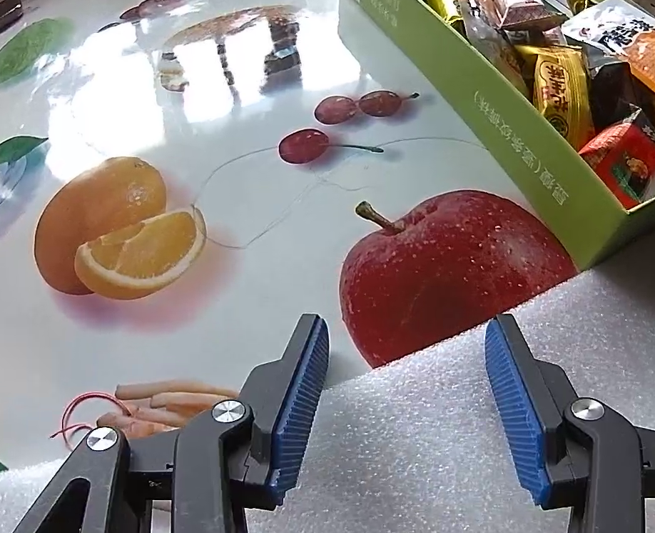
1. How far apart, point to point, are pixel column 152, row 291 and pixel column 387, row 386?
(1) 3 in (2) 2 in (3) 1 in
(1) 3 in
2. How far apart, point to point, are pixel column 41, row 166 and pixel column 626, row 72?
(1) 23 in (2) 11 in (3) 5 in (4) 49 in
(2) 11 in
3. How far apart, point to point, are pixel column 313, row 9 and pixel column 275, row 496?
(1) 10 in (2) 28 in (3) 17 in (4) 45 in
(1) 10 in
